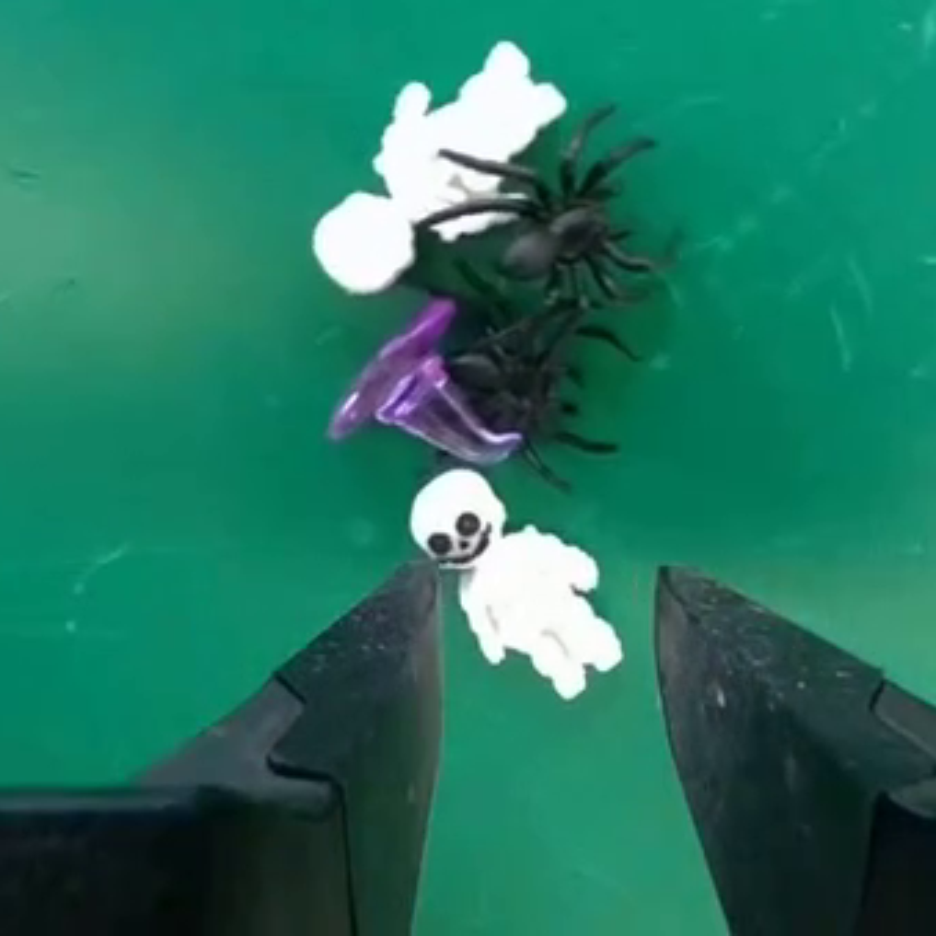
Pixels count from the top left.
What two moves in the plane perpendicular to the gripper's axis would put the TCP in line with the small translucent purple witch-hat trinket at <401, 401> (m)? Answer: left: 0.019 m / up: 0.020 m
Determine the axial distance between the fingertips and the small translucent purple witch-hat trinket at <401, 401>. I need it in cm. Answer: 1.8 cm
